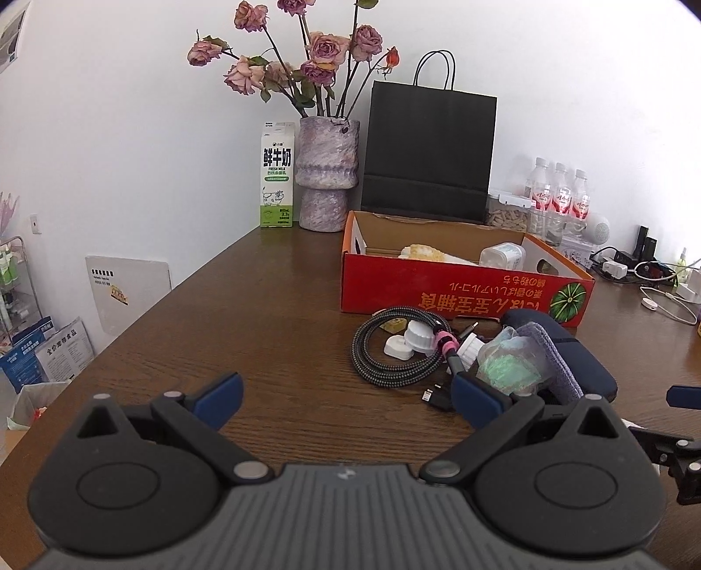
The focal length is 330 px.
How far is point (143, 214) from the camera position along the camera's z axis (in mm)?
824

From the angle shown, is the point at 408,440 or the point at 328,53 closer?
the point at 408,440

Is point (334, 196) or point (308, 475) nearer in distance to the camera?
point (308, 475)

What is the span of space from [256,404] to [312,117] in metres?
0.544

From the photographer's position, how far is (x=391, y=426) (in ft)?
0.730

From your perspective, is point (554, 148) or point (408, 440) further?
point (554, 148)

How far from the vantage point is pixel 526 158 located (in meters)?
0.653

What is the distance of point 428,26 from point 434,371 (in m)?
0.743

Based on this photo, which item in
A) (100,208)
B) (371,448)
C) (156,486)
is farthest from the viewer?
(100,208)

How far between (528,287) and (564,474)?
13.30 inches

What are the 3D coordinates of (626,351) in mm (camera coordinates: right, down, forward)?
(372, 77, 314)

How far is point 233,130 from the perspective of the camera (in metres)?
0.705

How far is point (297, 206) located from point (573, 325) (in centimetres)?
60.1

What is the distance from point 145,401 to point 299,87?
60.4 cm

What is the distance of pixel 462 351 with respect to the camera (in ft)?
0.829

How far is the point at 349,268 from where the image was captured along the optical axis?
0.343 metres

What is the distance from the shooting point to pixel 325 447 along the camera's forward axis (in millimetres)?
203

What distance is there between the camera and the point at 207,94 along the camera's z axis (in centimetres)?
66.9

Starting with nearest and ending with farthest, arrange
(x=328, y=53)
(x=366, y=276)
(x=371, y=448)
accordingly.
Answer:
(x=371, y=448) < (x=366, y=276) < (x=328, y=53)

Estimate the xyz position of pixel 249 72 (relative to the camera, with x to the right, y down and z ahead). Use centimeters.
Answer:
(-16.9, -37.8, 44.8)

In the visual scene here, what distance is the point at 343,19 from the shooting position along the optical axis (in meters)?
0.562

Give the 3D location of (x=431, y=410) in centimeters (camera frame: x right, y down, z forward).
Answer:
(6.5, 9.1, 23.8)

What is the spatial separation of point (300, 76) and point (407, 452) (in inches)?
24.85
